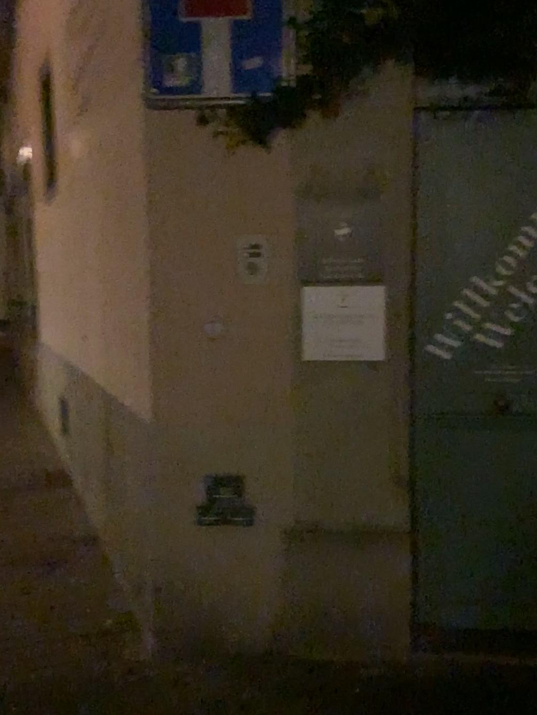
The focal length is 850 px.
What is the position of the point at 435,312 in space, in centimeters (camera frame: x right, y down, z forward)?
(61, -16, 310)

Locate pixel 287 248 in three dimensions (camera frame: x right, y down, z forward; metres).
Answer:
(0.07, -0.40, 3.13)

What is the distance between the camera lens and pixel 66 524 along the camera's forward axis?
16.2ft

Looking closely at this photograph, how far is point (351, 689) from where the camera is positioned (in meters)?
2.91

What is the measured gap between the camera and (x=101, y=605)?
150 inches

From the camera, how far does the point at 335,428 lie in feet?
10.4

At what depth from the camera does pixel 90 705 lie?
115 inches

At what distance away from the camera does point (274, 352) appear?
3.21 meters

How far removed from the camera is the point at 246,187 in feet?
10.5

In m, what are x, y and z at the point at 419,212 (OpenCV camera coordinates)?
(0.54, -0.52, 3.06)

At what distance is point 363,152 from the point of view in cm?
307

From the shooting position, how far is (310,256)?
312 centimetres

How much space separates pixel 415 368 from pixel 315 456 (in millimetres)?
506
